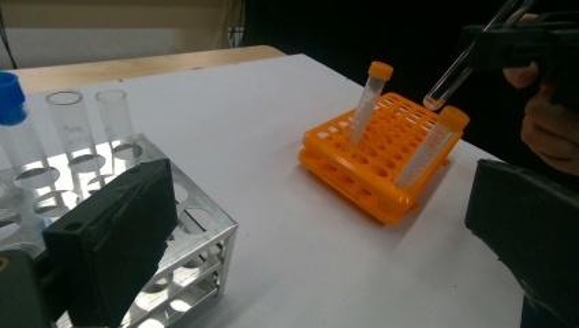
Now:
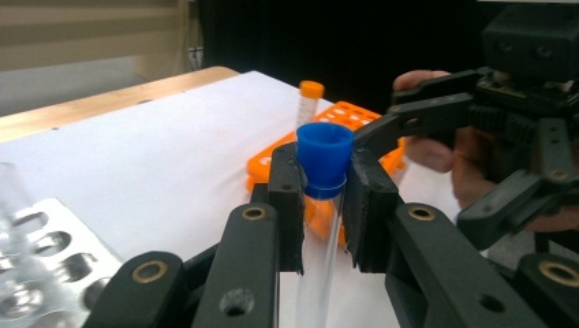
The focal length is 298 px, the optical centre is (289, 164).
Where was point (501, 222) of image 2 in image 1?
moved
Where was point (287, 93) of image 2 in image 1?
[334, 79]
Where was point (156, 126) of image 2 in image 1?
[211, 91]
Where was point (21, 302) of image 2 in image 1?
hidden
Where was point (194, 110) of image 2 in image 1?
[246, 82]
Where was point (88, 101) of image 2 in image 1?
[145, 61]
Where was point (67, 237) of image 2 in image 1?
hidden
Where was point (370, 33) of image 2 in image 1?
[417, 32]
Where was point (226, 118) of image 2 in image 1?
[275, 93]
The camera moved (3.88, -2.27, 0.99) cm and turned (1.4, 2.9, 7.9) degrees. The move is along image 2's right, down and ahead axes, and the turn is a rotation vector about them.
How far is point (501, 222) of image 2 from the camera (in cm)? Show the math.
In image 1: it moved, so can't triangulate
Depth ≈ 12.0 cm
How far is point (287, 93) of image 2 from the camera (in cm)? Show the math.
In image 1: (334, 79)
Lens distortion: small
Corrected for the turn = (334, 79) rotated by (-1.4, -2.9, -7.9) degrees = (307, 83)
Parallax in x = 307 - 287 = 20 px
Pixels from centre = 307 - 289 = 18 px
Depth = (focal length · move right - pixels from centre · move ahead) / parallax = (298 · 3.88 - 18 · 0.99) / 20 = (1156.24 - 17.82) / 20 = 1138.42 / 20 = 56.9 cm
